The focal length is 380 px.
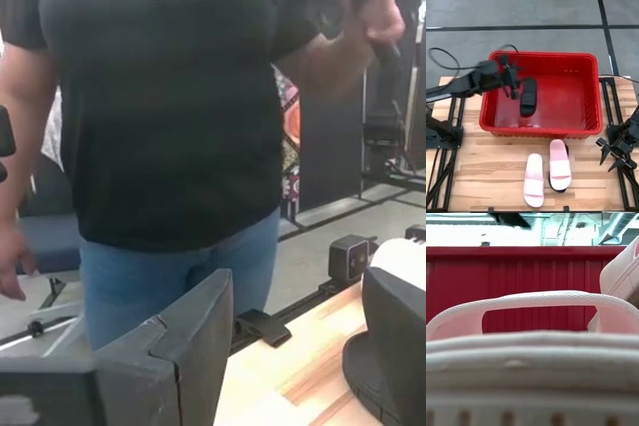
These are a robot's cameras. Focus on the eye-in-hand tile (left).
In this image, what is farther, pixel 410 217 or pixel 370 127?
pixel 410 217

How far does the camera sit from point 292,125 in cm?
285.4

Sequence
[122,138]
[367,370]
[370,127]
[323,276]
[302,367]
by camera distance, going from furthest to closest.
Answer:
1. [323,276]
2. [370,127]
3. [122,138]
4. [302,367]
5. [367,370]

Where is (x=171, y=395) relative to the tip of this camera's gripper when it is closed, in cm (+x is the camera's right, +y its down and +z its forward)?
(-3.1, 0.7, -5.0)

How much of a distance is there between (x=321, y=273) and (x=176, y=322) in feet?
7.61

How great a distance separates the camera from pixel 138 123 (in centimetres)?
49.7

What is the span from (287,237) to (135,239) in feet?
7.73

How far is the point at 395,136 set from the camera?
0.83m

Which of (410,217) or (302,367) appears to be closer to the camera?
(302,367)

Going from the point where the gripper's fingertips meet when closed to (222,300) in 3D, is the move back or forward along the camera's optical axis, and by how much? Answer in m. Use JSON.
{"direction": "back", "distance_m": 0.021}

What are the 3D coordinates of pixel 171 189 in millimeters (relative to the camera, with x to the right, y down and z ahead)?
(-53, -31, 534)

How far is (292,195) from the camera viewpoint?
3.10 meters

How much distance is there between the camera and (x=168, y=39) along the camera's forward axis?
47.3cm

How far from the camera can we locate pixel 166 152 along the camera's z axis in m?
0.51

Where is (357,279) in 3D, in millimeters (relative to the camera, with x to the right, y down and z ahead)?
(177, 82, 453)

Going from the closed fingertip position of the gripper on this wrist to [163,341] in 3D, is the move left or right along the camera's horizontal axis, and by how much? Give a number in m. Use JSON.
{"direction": "left", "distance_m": 0.033}

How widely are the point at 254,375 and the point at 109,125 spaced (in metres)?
0.34

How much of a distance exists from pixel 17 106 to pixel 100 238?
199 mm

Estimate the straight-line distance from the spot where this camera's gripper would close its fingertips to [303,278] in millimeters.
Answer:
2208

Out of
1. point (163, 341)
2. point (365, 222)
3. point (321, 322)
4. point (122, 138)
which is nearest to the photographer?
point (163, 341)

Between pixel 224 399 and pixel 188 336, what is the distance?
10.77 inches

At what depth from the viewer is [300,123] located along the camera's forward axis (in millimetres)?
2933

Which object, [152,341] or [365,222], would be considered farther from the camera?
[365,222]

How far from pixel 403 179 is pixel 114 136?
2.146 feet

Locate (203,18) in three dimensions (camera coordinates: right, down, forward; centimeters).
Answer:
(-1.1, -23.8, 47.7)

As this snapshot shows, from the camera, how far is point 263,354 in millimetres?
353

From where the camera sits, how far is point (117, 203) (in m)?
0.54
